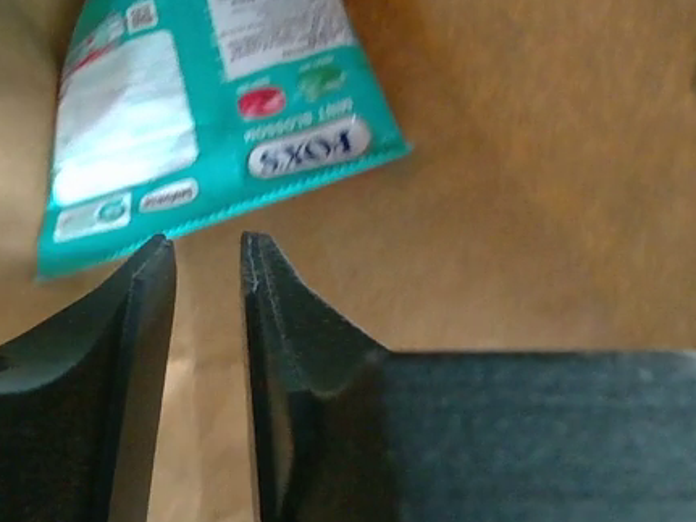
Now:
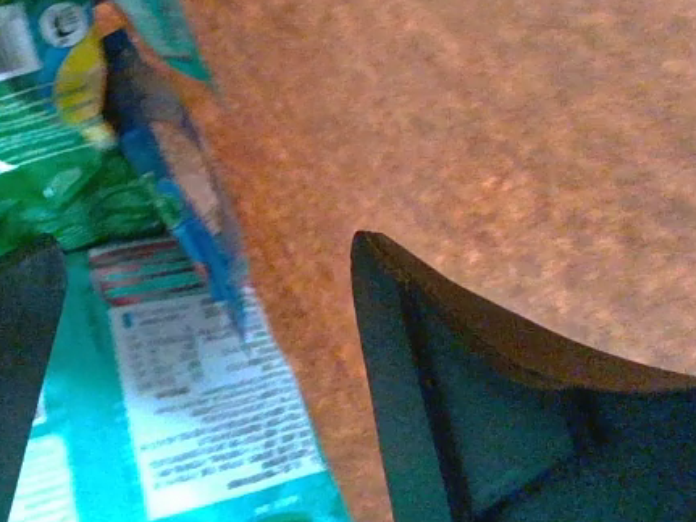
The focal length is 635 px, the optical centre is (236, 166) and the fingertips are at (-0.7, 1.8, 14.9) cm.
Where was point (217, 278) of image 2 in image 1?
out of view
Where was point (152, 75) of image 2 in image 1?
out of view
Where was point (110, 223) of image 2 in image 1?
out of view
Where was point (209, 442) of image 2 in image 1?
[268, 30]
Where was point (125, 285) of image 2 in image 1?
out of view
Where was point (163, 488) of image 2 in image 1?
[237, 59]
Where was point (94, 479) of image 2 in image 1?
[191, 55]
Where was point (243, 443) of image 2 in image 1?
[294, 29]
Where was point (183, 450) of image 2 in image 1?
[250, 35]
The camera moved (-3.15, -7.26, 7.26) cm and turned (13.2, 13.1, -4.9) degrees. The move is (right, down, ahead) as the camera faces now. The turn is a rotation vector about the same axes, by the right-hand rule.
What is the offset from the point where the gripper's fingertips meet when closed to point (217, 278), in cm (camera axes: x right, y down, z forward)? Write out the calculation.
Match in image 1: out of view, so can't triangulate
Depth ≈ 17.2 cm
Right of the camera = (x - centre x) × depth / focal length = (217 - 236) × 17.2 / 635 = -0.5 cm
Down from the camera = (y - centre y) × depth / focal length = (278 - 166) × 17.2 / 635 = 3.0 cm
Offset = (right, down, depth) - fingertips = (-0.5, 3.0, 17.2) - (-0.7, 1.8, 14.9) = (0.2, 1.2, 2.3) cm
Between the fingers? no
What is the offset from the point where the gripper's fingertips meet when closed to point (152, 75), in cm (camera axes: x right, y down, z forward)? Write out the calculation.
Match in image 1: out of view, so can't triangulate
Depth ≈ 19.8 cm
Right of the camera = (x - centre x) × depth / focal length = (152 - 236) × 19.8 / 635 = -2.6 cm
Down from the camera = (y - centre y) × depth / focal length = (75 - 166) × 19.8 / 635 = -2.8 cm
Offset = (right, down, depth) - fingertips = (-2.6, -2.8, 19.8) - (-0.7, 1.8, 14.9) = (-1.9, -4.6, 4.9) cm
Between the fingers? no
